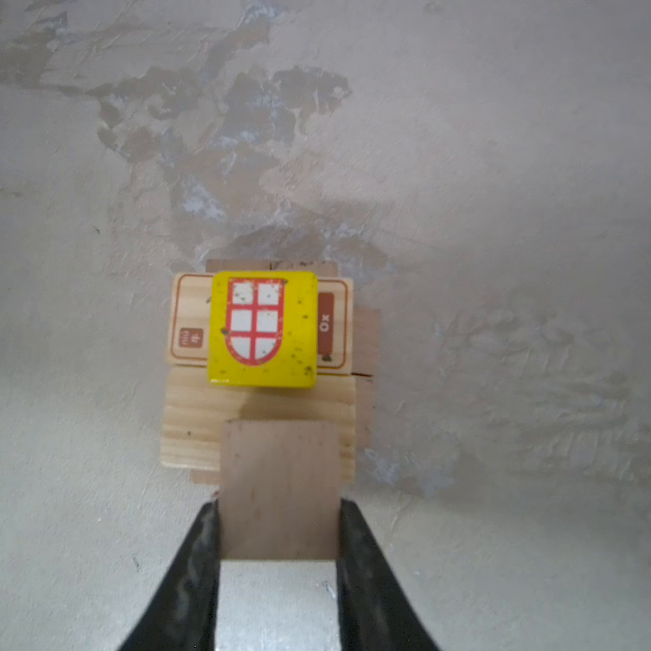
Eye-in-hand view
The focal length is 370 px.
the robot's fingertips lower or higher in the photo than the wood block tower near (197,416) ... lower
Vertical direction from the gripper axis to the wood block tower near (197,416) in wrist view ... up
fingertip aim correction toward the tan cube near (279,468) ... right by 0.1 cm, up by 1.7 cm
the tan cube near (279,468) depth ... 9.0 cm
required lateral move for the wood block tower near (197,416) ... left
